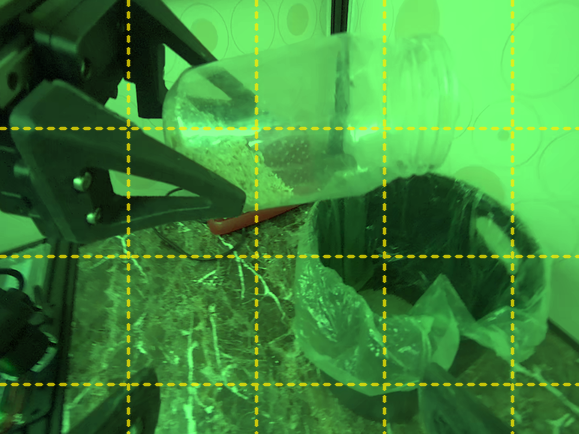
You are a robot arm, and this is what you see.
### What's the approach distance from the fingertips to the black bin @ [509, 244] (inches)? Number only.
6.3

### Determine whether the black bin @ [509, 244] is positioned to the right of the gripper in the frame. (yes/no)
Yes

